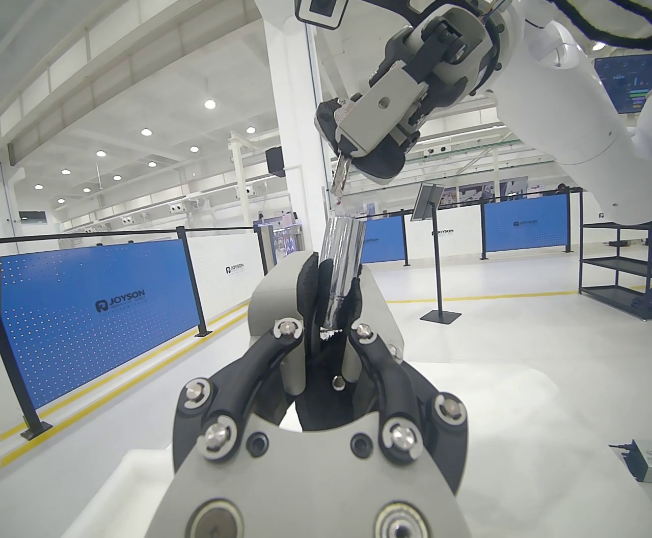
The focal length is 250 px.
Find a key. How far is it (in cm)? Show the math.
Pixel: (339, 177)
Opposite edges: (335, 196), (345, 157)
Span in the image = √((345 − 335)² + (196 − 157)²) = 40 px
Real span ≈ 2.1 cm
Distance = focal length × real span ÷ span in the image = 250 × 2.1 ÷ 40 = 13.1 cm
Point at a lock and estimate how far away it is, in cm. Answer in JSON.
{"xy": [339, 270], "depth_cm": 11.2}
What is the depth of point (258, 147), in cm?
547.6
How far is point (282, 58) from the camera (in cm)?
414.5
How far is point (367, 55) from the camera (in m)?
4.678
